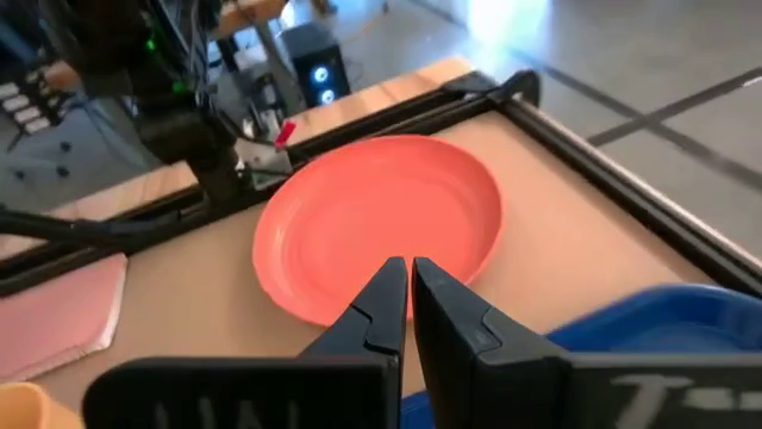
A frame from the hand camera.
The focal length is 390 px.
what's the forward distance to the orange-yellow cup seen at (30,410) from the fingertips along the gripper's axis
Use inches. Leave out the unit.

3.5

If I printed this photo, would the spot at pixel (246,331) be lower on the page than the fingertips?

yes

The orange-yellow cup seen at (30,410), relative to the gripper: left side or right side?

left

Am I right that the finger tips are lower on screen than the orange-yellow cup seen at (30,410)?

no

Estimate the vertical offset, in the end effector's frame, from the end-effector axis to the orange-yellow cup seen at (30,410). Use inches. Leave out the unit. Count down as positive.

5.8

